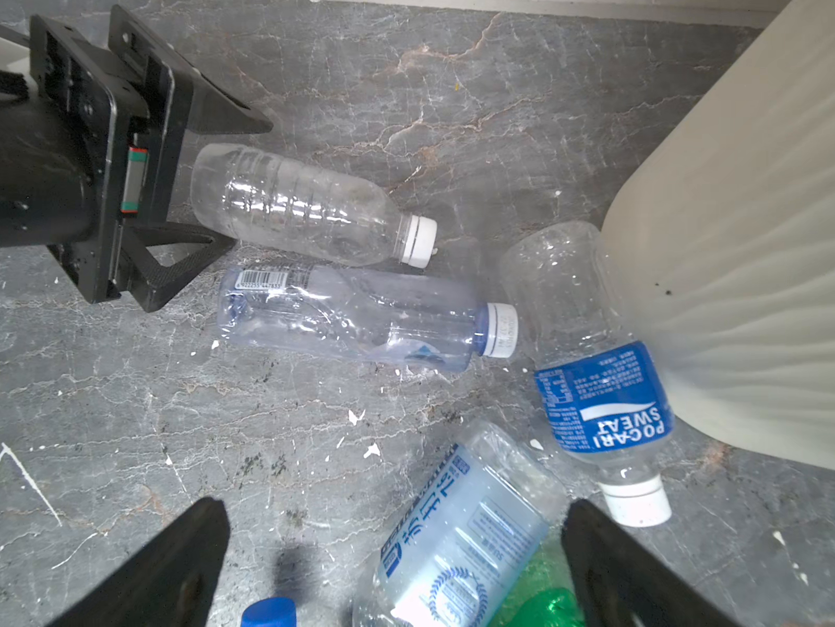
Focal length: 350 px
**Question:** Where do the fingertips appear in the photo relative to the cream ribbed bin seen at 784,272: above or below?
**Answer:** Below.

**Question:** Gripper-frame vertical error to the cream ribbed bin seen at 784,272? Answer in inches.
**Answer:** Up: 1.6 in.

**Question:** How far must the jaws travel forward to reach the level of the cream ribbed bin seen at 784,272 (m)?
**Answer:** 0.061 m.

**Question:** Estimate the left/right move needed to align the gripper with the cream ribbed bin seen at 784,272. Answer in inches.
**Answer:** Right: 5.8 in.

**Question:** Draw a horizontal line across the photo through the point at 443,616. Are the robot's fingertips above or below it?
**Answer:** Above.

